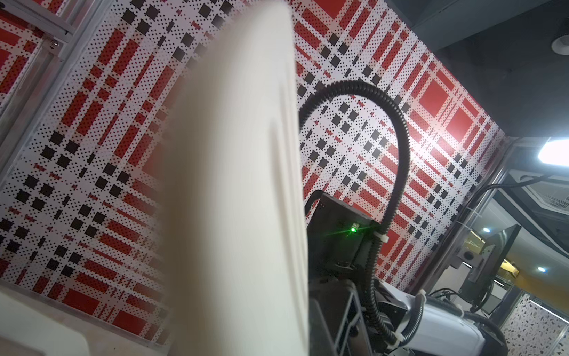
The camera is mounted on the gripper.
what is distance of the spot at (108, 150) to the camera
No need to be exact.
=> Estimated at 52 centimeters.
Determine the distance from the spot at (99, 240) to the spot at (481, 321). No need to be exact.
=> Straight line: 76 centimeters.
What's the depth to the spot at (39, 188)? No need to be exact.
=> 51 centimeters, roughly.
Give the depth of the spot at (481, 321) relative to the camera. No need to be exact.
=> I'd estimate 37 centimeters.
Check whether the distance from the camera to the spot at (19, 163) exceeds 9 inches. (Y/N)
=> Y
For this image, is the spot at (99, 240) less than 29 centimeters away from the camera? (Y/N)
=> N
